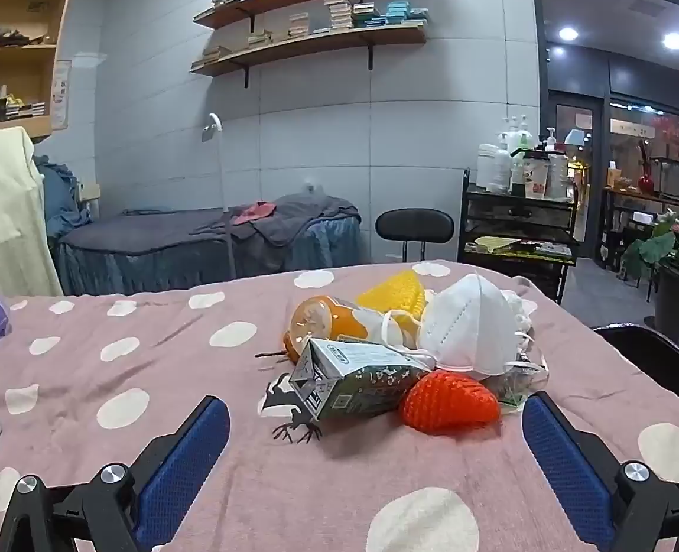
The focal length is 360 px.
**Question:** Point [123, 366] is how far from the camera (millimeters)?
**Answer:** Roughly 406 mm

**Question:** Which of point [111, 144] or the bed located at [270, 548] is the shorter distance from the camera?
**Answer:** The bed located at [270, 548]

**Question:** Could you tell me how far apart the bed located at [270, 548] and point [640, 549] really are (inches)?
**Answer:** Roughly 7.9 in

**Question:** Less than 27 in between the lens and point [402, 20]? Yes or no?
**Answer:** No

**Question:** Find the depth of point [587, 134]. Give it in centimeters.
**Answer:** Roughly 343.1 cm

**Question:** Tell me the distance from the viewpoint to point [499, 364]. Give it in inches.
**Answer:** Roughly 11.8 in

